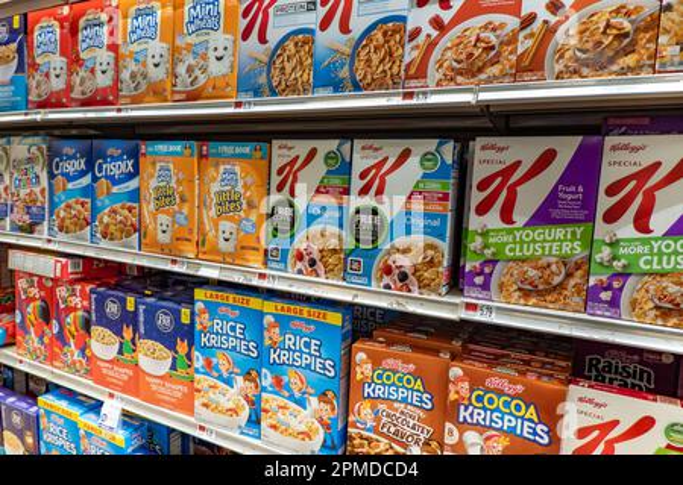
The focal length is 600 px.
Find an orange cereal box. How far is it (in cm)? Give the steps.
Pixel: (232, 202)
Opposite edges: (232, 262), (234, 143)
Size in the image = √((234 - 232)² + (262 - 143)²) = 119 px
Physical size ≈ 26.5 cm
Distance = focal length · physical size / size in the image = 600 · 26.5 / 119 = 133.6 cm
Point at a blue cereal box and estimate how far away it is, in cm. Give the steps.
Pixel: (305, 376)
Opposite edges: (302, 302), (305, 452)
Size in the image = √((305 - 302)² + (452 - 302)²) = 150 px
Physical size ≈ 31.9 cm
Distance = focal length · physical size / size in the image = 600 · 31.9 / 150 = 127.6 cm
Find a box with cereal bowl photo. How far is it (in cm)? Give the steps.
Pixel: (531, 220)
Opposite edges: (521, 303), (544, 138)
Size in the image = √((544 - 521)² + (303 - 138)²) = 167 px
Physical size ≈ 29.4 cm
Distance = focal length · physical size / size in the image = 600 · 29.4 / 167 = 105.6 cm
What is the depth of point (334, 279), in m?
1.235
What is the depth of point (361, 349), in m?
1.206
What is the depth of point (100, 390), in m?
1.565
